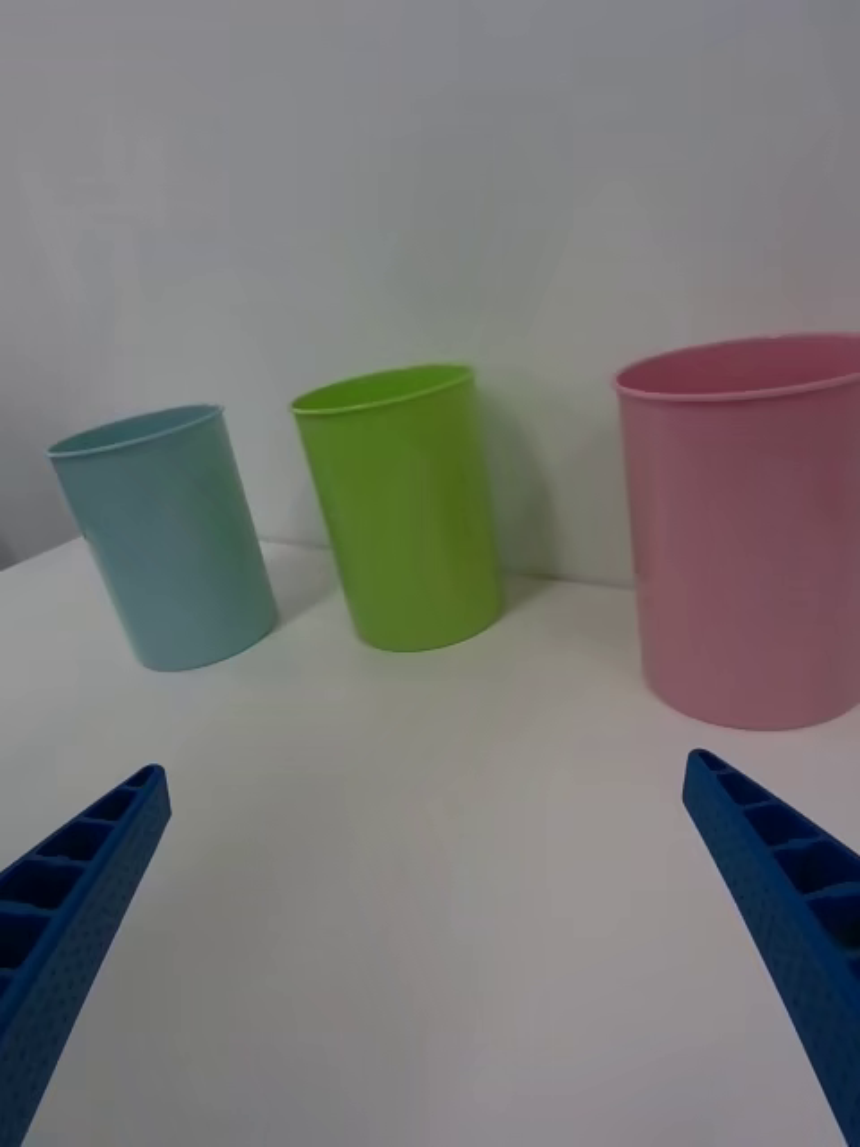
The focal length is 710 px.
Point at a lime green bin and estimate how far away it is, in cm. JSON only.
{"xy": [404, 506], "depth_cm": 54.6}
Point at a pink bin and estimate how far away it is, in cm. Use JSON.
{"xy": [742, 529], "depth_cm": 37.6}
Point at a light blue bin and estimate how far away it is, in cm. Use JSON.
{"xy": [165, 533], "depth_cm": 60.3}
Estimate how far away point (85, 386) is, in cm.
98.4
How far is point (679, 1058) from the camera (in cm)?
29.1
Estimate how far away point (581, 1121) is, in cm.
28.1
